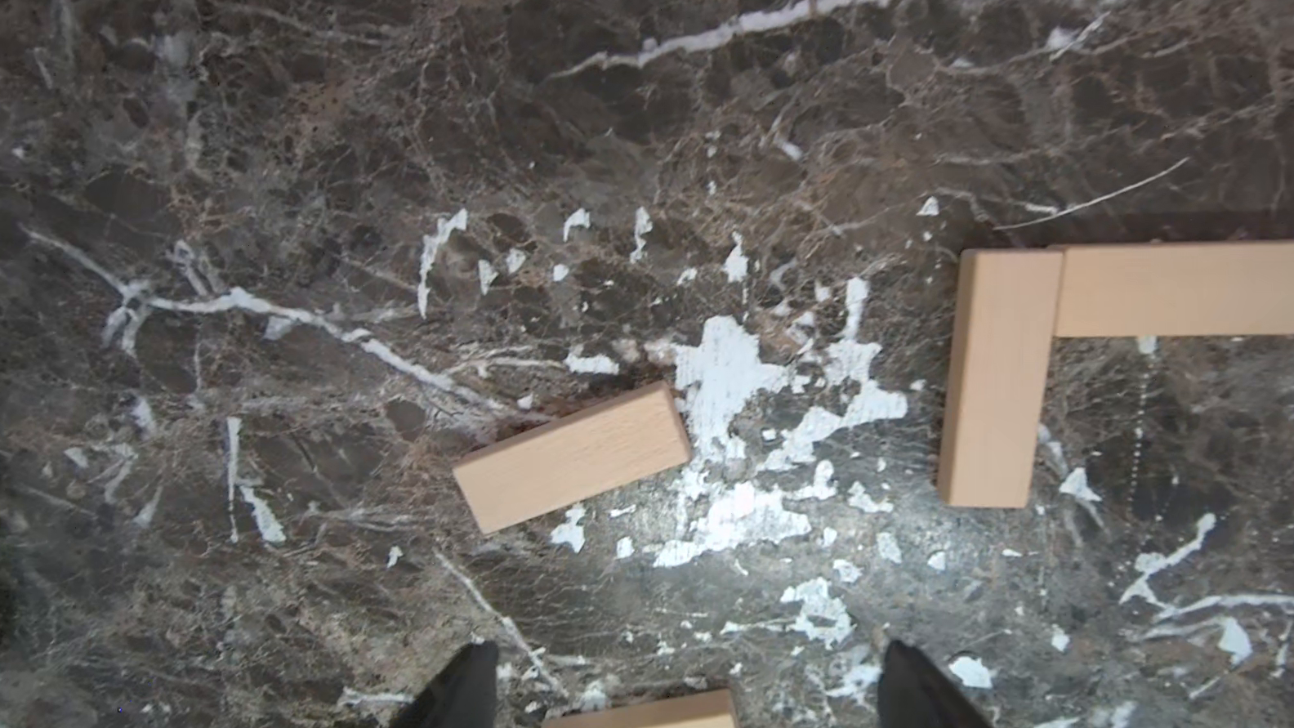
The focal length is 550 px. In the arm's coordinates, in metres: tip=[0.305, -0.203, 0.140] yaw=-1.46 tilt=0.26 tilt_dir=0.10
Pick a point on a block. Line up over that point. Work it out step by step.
Block: pixel (622, 439)
Spot straight below the gripper: (688, 443)
Offset right in the picture ≈ -0.025 m
Offset up in the picture ≈ 0.001 m
Picture right, in the arm's axes = (cos(yaw), sin(yaw)) = (cos(-1.46), sin(-1.46)) = (0.111, -0.994)
Picture up, in the arm's axes = (-sin(yaw), cos(yaw)) = (0.994, 0.111)
Move = offset right · picture right + offset up · picture up = -0.025 · (0.111, -0.994) + 0.001 · (0.994, 0.111) = (-0.002, 0.025) m
New position = tip + move = (0.305, -0.203) + (-0.002, 0.025) = (0.303, -0.178) m
Length of the move = √((-0.002)² + 0.025²) = 0.025 m
Lined up before the move (within 0.02 m)? 0.025 ≥ 0.02, so no
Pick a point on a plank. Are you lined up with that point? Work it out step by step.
Plank: pixel (1009, 283)
Spot straight below the gripper: (688, 443)
Offset right in the picture ≈ 0.111 m
Offset up in the picture ≈ 0.056 m
Picture right, in the arm's axes = (cos(yaw), sin(yaw)) = (cos(-1.46), sin(-1.46)) = (0.111, -0.994)
Picture up, in the arm's axes = (-sin(yaw), cos(yaw)) = (0.994, 0.111)
Move = offset right · picture right + offset up · picture up = 0.111 · (0.111, -0.994) + 0.056 · (0.994, 0.111) = (0.068, -0.104) m
New position = tip + move = (0.305, -0.203) + (0.068, -0.104) = (0.373, -0.307) m
Length of the move = √(0.068² + (-0.104)²) = 0.124 m
Lined up (within 0.02 m)? 0.124 ≥ 0.02, so no
